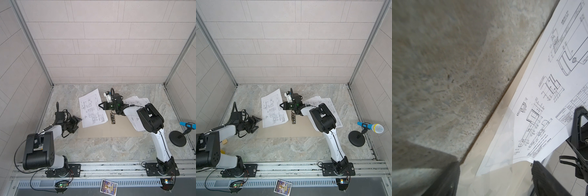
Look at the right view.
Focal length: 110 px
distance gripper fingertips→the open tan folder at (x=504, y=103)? roughly 5.4cm
